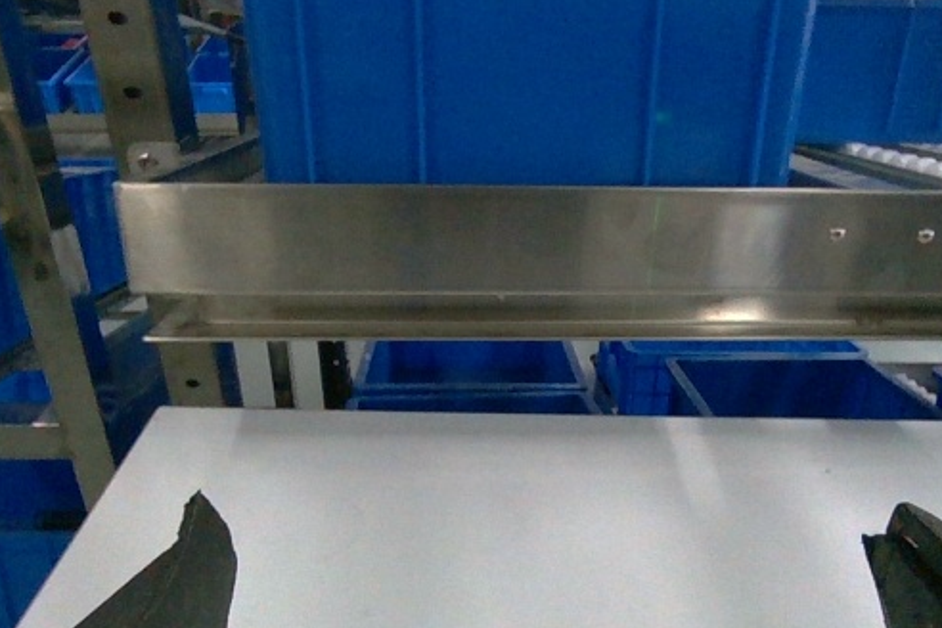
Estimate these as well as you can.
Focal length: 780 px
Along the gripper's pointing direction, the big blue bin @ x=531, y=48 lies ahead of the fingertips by 41.0 centimeters.
